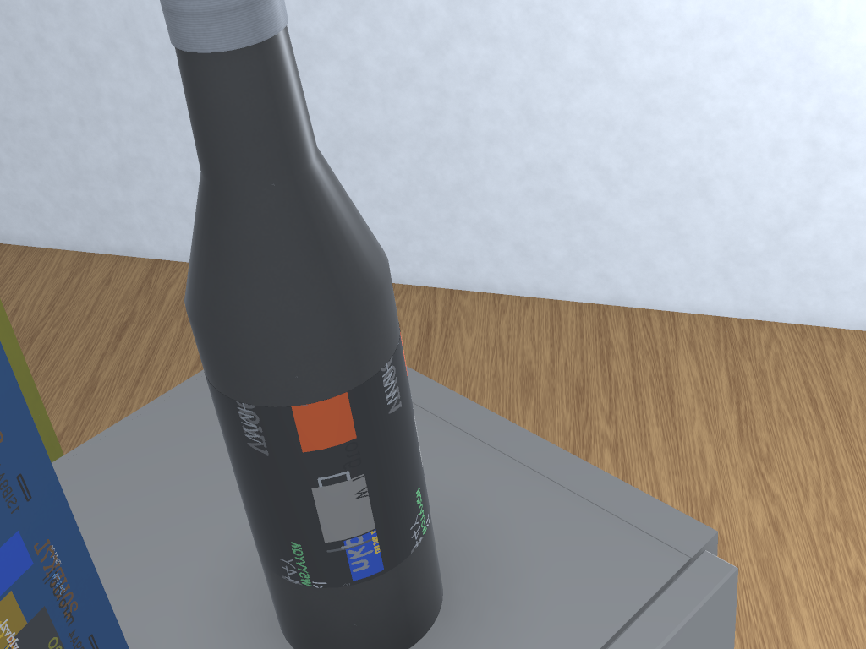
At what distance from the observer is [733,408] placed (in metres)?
2.851

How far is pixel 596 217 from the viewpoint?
3119 millimetres

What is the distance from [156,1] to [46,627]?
123.47 inches

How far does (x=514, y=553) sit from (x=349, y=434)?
117mm

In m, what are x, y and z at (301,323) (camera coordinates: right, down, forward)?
(-0.035, 0.000, 0.306)

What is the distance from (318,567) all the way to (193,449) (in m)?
0.150

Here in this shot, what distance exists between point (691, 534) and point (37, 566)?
0.765 ft

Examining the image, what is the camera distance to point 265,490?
0.344m

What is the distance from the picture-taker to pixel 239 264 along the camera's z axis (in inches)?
11.92

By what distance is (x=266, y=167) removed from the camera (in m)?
0.294

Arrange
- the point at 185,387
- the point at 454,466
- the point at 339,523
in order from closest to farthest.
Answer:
the point at 339,523 < the point at 454,466 < the point at 185,387

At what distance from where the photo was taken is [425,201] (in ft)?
10.769

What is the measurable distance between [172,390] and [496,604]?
201 millimetres

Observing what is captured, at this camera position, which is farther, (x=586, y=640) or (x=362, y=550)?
(x=586, y=640)

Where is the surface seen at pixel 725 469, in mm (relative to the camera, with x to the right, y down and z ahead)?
(686, 340, 2680)

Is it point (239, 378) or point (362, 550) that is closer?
point (239, 378)

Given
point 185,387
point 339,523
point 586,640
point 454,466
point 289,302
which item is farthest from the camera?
point 185,387

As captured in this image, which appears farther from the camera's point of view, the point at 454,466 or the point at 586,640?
the point at 454,466

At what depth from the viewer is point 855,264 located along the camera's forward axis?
293.7 cm

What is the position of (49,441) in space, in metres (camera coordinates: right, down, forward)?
(-0.821, 0.251, 2.445)

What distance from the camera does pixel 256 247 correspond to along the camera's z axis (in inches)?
11.82

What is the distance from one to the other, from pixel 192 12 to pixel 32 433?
10.9 centimetres

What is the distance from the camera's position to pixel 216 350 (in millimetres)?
317
